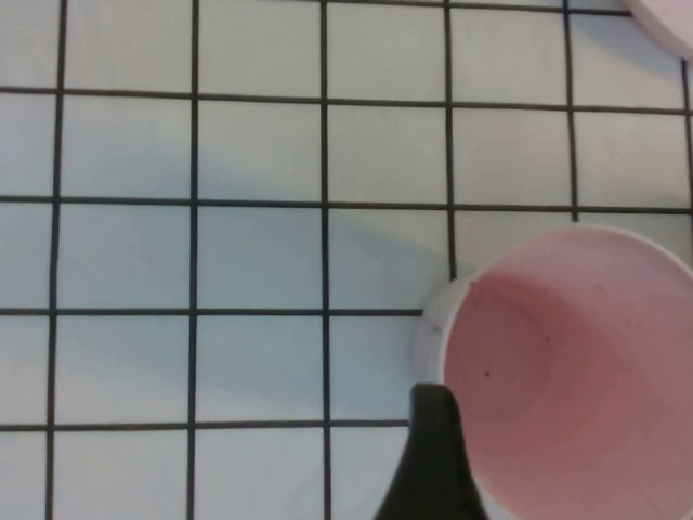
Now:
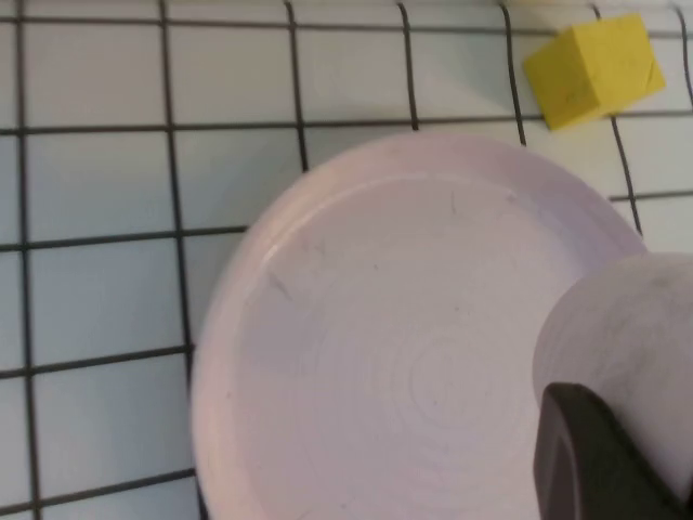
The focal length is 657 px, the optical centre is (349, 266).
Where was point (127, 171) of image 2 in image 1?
out of view
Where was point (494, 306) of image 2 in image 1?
out of view
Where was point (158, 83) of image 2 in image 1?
out of view
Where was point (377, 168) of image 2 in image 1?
out of view
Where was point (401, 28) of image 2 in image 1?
out of view
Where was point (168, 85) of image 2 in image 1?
out of view
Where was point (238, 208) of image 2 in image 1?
out of view
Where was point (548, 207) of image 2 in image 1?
out of view
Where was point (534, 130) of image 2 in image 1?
out of view
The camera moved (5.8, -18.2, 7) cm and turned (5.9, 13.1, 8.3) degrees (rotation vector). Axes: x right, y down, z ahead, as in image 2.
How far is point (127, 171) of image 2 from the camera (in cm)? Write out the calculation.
In image 1: out of view, so can't triangulate
Depth ≈ 26.4 cm
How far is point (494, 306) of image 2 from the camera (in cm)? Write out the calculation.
In image 1: out of view, so can't triangulate
Depth ≈ 28.9 cm
